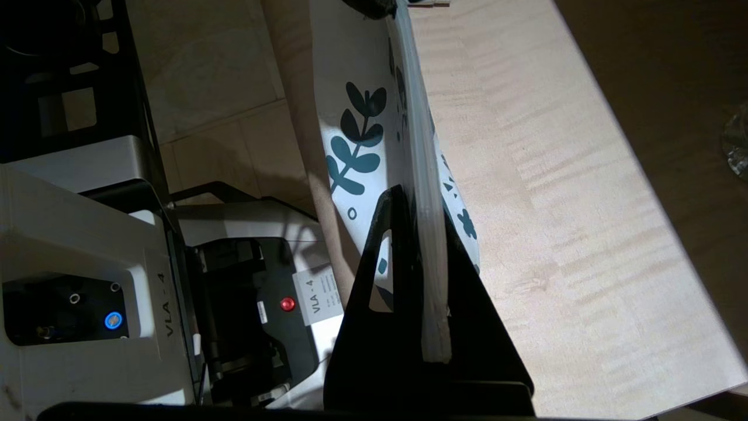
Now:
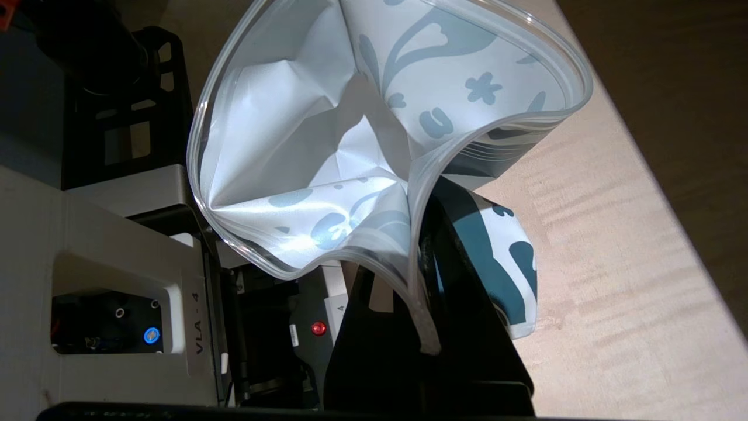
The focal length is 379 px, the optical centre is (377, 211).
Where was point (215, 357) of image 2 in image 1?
[187, 339]
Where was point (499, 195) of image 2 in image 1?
[484, 162]
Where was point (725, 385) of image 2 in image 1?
[688, 332]
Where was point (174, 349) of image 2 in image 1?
[142, 333]
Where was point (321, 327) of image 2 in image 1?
[290, 303]
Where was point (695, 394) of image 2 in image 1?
[663, 343]
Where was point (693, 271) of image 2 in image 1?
[662, 230]
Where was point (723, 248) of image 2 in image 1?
[688, 208]
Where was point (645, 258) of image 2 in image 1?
[621, 220]
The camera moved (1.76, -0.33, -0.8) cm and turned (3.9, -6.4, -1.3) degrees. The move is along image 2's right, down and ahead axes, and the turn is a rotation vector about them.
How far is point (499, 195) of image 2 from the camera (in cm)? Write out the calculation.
Same point in image 1: (484, 162)
Lens distortion: small
Without the rotation = (484, 162) rotated by (-3.9, 6.4, 1.3) degrees = (531, 190)
Parallax in x = 531 - 499 = 32 px
Pixels from centre = 531 - 377 = 154 px
Depth = (focal length * move right - pixels from centre * move ahead) / parallax = (379 * 1.76 - 154 * (-0.8)) / 32 = (667.04 - (-123.2)) / 32 = 790.24 / 32 = 24.7 cm
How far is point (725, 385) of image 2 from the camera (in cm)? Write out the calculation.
Same point in image 1: (688, 332)
Lens distortion: small
Without the rotation = (688, 332) rotated by (-3.9, 6.4, 1.3) degrees = (773, 385)
Parallax in x = 773 - 725 = 48 px
Pixels from centre = 773 - 377 = 396 px
Depth = (focal length * move right - pixels from centre * move ahead) / parallax = (379 * 1.76 - 396 * (-0.8)) / 48 = (667.04 - (-316.8)) / 48 = 983.84 / 48 = 20.5 cm
